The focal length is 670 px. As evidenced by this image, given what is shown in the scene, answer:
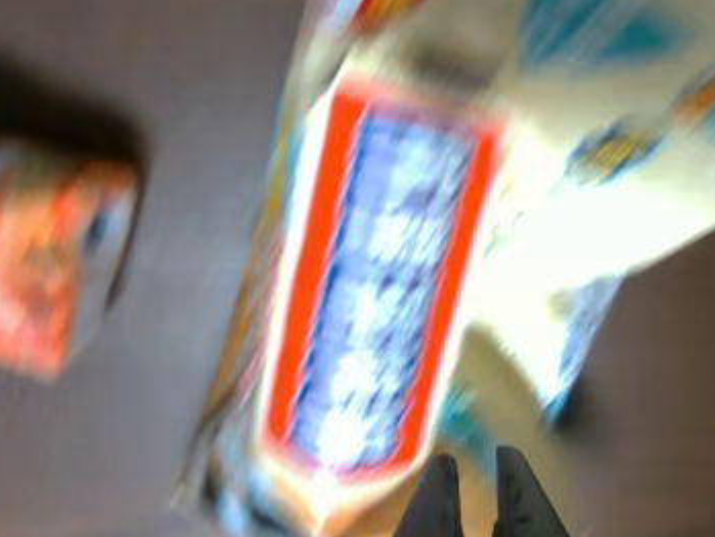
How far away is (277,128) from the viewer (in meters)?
0.185

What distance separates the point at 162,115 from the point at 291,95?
3.5 centimetres

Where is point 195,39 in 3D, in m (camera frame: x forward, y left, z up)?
(0.178, 0.041, 0.059)

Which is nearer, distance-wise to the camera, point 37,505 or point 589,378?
point 589,378

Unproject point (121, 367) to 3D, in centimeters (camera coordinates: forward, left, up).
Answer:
(22.1, 7.2, -3.1)

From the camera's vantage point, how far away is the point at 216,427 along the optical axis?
22.6cm

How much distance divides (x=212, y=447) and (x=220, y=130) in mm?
106

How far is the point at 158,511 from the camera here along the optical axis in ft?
0.795

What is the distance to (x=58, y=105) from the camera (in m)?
0.189

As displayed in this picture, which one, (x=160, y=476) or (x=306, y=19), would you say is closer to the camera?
(x=306, y=19)

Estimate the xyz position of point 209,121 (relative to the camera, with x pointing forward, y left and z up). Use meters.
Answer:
(0.186, 0.039, 0.039)

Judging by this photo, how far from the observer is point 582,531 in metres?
0.230

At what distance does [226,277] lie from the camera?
0.671 feet

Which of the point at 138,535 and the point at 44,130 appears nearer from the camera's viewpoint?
the point at 44,130

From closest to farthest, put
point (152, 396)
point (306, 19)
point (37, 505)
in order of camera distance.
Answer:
1. point (306, 19)
2. point (152, 396)
3. point (37, 505)

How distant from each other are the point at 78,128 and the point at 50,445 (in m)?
0.109

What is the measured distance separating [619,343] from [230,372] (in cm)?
12.2

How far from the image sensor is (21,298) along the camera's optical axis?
0.570ft

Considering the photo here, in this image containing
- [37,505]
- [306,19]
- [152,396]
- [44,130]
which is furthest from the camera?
[37,505]

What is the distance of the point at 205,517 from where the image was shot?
242mm

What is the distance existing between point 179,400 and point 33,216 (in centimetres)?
7.9

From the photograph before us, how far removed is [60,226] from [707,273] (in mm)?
177

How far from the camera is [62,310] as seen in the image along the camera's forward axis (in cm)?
18.1
